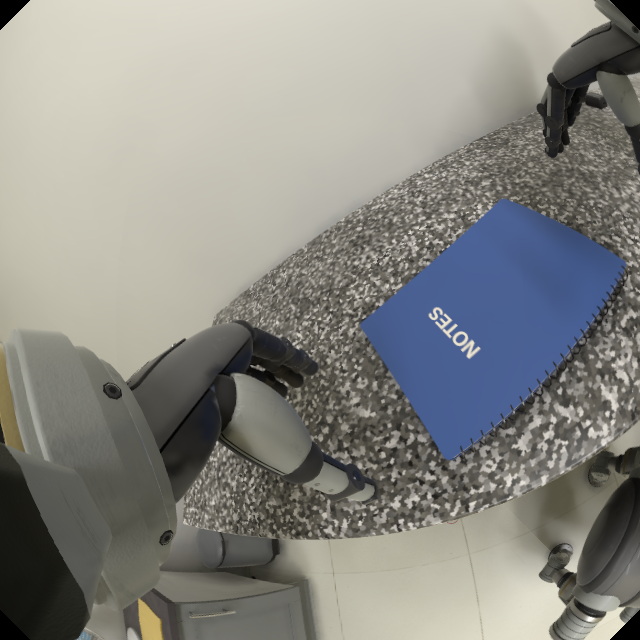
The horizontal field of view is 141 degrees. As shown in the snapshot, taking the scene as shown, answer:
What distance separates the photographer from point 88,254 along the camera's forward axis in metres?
0.43

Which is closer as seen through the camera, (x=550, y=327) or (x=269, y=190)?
(x=550, y=327)

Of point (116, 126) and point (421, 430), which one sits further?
point (116, 126)

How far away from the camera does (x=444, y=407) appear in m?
0.16

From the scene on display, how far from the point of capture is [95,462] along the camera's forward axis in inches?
0.90

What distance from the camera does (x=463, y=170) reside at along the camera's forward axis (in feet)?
0.99

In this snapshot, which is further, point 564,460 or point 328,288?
point 328,288

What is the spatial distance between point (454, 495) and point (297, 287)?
344 millimetres

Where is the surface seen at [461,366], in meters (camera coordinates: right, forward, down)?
(0.100, 0.163, 0.033)

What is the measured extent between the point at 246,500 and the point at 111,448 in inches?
11.23

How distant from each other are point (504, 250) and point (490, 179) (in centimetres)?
16.2

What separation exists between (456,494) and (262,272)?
0.53 metres

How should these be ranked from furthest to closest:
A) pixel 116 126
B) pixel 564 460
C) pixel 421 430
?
pixel 116 126, pixel 421 430, pixel 564 460

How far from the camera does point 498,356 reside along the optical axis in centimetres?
14.8

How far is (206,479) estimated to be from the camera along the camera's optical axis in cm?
29.6

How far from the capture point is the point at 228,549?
81.5cm

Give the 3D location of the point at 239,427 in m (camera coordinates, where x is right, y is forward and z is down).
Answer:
(-0.023, 0.069, 0.031)

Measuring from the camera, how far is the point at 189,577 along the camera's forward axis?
66.8 centimetres

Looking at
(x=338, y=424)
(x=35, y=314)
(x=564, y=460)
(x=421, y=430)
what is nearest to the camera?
(x=564, y=460)

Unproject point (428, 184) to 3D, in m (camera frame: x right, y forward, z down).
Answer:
(0.165, 0.335, -0.206)

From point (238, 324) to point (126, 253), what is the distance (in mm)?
553

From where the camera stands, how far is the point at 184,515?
0.920 feet

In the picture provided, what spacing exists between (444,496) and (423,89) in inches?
22.04
